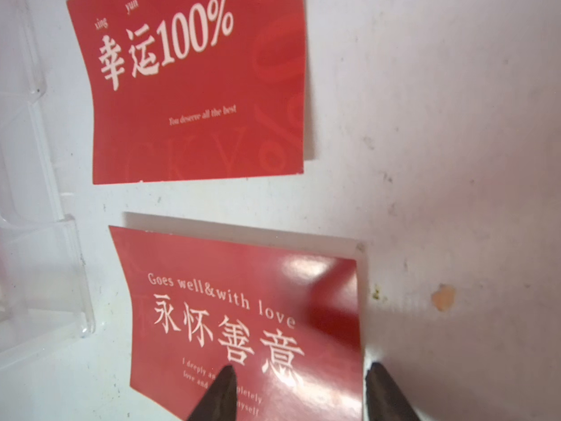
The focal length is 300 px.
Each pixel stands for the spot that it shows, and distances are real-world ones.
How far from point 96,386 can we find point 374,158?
10.15 inches

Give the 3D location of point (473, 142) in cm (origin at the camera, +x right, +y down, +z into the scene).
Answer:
(4.9, -1.6, 7.3)

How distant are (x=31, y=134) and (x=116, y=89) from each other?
0.126 meters

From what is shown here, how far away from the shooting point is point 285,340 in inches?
4.68

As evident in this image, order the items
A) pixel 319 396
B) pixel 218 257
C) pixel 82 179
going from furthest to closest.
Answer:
pixel 82 179 → pixel 218 257 → pixel 319 396

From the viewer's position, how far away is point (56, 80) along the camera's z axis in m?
0.206

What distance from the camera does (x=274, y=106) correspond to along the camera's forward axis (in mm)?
106

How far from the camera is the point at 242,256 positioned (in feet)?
0.412

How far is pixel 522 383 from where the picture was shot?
0.239 ft

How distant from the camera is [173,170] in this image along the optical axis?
145 millimetres

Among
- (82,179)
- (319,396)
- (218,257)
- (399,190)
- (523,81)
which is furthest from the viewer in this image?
(82,179)

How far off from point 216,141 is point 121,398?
7.35 inches

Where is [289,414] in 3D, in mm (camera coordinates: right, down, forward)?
(4, 78, 124)

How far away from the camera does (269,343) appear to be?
4.91 inches

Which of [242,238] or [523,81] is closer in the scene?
[523,81]

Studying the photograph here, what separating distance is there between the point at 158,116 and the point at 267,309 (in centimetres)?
9.7

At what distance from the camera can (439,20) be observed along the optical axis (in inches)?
2.90

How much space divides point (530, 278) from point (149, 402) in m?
0.208

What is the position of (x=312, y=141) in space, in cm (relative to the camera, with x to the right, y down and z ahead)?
(1.1, -2.1, 10.0)

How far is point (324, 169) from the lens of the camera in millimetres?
99

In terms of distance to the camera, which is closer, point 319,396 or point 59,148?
point 319,396

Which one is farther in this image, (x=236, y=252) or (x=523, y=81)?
(x=236, y=252)

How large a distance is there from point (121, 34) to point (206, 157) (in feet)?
0.265
